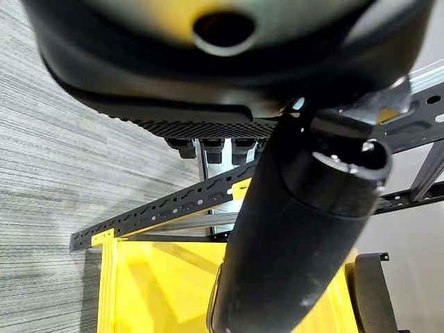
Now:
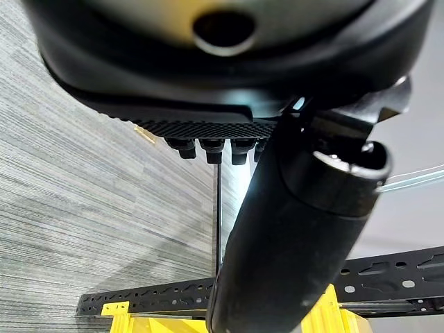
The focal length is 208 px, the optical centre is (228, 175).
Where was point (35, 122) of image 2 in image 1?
out of view
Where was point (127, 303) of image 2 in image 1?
[112, 230]
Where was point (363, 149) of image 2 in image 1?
on the gripper
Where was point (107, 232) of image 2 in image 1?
[83, 175]
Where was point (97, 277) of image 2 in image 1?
[84, 218]
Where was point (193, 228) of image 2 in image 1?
[178, 168]
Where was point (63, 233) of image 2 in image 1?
[34, 178]
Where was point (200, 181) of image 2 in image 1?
hidden
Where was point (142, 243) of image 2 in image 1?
[125, 184]
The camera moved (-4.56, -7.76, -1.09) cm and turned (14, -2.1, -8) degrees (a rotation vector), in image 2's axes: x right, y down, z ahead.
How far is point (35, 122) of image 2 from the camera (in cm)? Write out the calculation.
In image 1: out of view, so can't triangulate
Depth: about 56.5 cm
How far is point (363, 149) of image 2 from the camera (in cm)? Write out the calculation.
In image 1: it moves with the camera, so can't triangulate
Depth: about 5.8 cm
